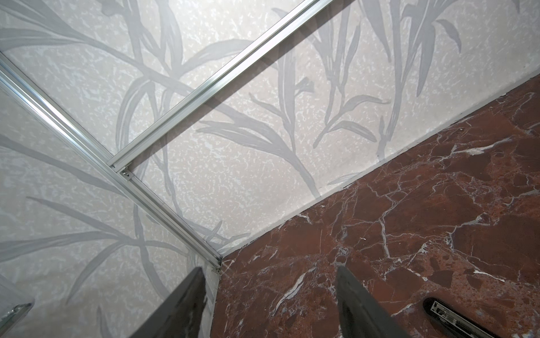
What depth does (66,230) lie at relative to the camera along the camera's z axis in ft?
1.18

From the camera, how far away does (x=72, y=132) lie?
435 mm

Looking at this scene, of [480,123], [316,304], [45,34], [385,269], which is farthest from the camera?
[480,123]

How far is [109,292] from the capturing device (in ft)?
1.22

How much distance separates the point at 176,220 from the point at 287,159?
0.37 m

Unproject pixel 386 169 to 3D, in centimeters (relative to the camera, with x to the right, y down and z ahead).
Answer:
(29.5, 0.1, 48.7)

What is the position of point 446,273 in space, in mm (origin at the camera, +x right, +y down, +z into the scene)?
(261, 143, 283)

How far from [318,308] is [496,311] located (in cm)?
23.3

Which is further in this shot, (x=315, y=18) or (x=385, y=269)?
(x=315, y=18)

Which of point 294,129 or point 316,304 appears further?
point 294,129

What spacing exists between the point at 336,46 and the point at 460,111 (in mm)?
371

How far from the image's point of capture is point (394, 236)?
36.0cm

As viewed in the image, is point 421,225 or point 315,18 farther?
point 315,18

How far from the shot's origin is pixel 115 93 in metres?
0.43

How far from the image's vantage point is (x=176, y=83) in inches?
16.94

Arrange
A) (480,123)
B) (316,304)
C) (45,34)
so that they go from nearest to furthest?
(316,304) → (45,34) → (480,123)

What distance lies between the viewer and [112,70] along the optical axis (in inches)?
16.21

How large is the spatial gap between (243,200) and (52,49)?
516 millimetres

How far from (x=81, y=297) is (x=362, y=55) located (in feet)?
2.33

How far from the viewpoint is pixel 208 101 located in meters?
0.45

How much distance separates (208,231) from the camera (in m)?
0.61

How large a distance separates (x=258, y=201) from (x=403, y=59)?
49.6cm

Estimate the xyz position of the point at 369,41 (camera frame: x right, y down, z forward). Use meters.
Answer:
(0.223, -0.266, 0.425)
